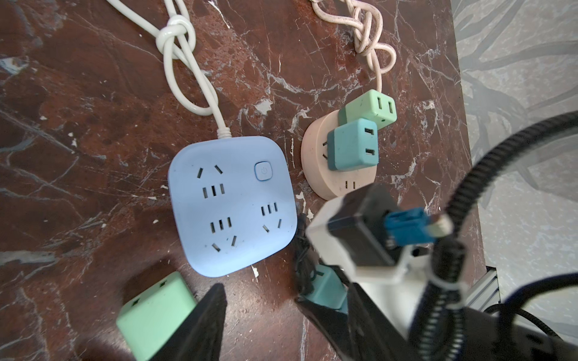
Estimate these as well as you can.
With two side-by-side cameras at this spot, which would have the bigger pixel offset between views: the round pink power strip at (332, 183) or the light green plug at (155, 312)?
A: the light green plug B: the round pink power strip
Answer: A: the light green plug
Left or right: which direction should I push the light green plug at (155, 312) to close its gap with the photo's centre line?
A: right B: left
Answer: A: right
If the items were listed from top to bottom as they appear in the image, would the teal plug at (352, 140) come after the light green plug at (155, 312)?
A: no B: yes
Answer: A: no
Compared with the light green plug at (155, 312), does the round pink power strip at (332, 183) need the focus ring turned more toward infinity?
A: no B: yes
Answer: B: yes
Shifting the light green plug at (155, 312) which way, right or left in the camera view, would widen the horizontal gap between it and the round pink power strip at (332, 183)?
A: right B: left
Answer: B: left
